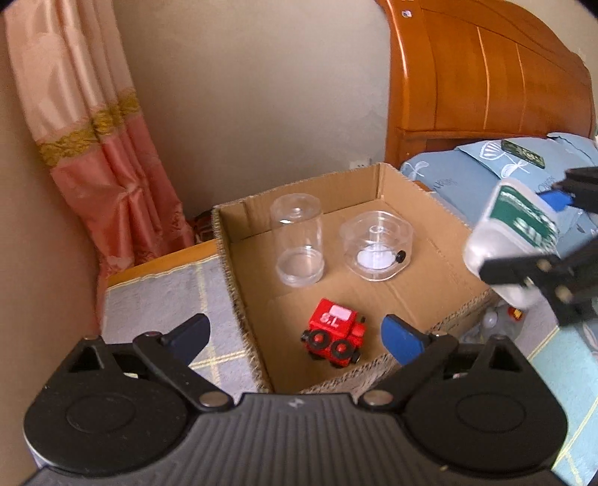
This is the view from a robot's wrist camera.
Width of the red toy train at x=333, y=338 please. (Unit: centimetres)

5.0 cm

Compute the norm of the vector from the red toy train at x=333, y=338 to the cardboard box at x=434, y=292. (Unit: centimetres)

13.4 cm

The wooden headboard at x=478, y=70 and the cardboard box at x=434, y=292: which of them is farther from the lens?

the wooden headboard

